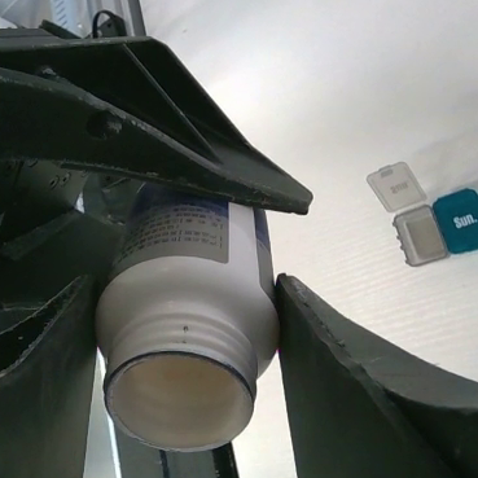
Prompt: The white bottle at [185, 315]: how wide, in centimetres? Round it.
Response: 5 centimetres

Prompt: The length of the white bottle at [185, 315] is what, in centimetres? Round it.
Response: 7 centimetres

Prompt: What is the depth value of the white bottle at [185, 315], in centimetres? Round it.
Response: 12 centimetres

